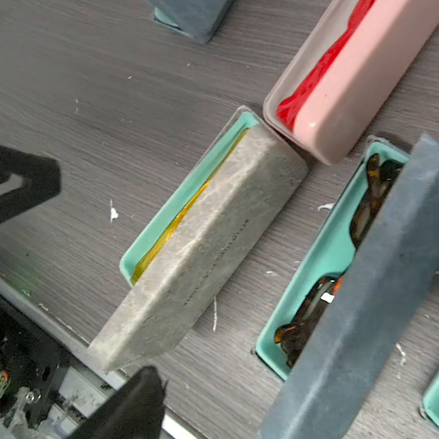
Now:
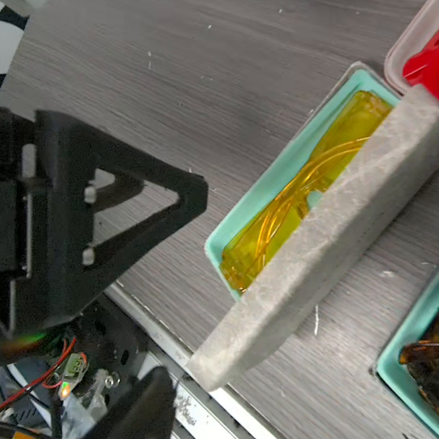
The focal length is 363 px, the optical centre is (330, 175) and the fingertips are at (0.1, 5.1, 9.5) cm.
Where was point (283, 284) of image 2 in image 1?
[162, 277]
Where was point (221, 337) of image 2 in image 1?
[114, 324]
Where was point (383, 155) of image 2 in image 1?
[232, 174]
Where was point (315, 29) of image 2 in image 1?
[215, 80]
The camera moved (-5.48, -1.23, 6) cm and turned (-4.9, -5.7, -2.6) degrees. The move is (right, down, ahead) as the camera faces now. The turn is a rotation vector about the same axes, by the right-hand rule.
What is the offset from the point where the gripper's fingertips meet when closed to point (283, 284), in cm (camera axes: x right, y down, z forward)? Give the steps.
Match in image 1: (162, 277)
Lens distortion: small
With the camera's turn undone = (162, 277) rotated by (4.9, 5.7, 2.6) degrees = (203, 234)
Shift in x = 203 − 283 = -80 px
Pixels from centre = 203 − 330 = -127 px
Depth = (focal length × move right − pixels from centre × move ahead) / shift = (363 × (-5.48) − (-127) × 6) / (-80) = (-1989.24 − (-762)) / (-80) = -1227.24 / (-80) = 15.3 cm
Right of the camera ≈ -2.0 cm
Down from the camera ≈ 4.3 cm
From the fingertips = (right, down, depth) − fingertips = (-2.0, 4.3, 15.3) − (0.1, 5.1, 9.5) = (-2.1, -0.8, 5.8) cm
If I closed now, would that point be between the fingertips? no
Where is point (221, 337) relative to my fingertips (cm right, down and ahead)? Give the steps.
Match in image 1: (114, 324)
Lens distortion: small
With the camera's turn undone = (114, 324) rotated by (4.9, 5.7, 2.6) degrees = (160, 274)
Shift in y = 274 − 337 = -63 px
Pixels from centre = 274 − 175 = 99 px
Depth = (focal length × move down − pixels from centre × move ahead) / shift = (363 × (-1.23) − 99 × 6) / (-63) = (-446.49 − 594) / (-63) = -1040.49 / (-63) = 16.5 cm
Right of the camera ≈ -4.9 cm
Down from the camera ≈ 6.9 cm
From the fingertips = (right, down, depth) − fingertips = (-4.9, 6.9, 16.5) − (0.1, 5.1, 9.5) = (-5.0, 1.8, 7.0) cm
If I closed now, would that point be between the fingertips? no
